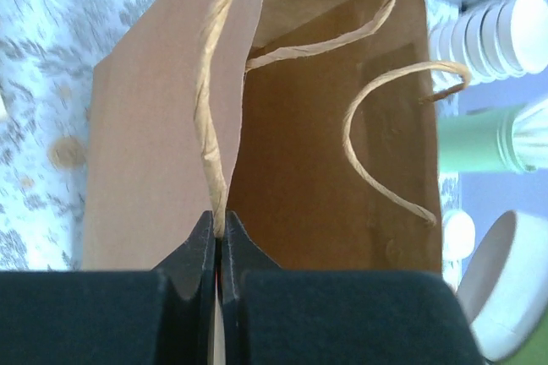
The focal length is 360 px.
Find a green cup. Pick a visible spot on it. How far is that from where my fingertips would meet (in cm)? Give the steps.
Where the fingertips would meet: at (221, 212), depth ≈ 14.9 cm
Green cup: at (474, 134), depth ≈ 59.0 cm
Forward = object depth - fingertip depth = 59.0 - 14.9 = 44.1 cm
Right of the fingertips ≈ 40.9 cm
Down from the fingertips ≈ -7.0 cm
Distance = sqrt(forward^2 + right^2 + down^2) = sqrt(44.1^2 + 40.9^2 + (-7.0)^2) = 60.6 cm
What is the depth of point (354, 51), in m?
0.255
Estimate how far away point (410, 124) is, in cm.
22.9
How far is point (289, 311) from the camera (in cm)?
3.1
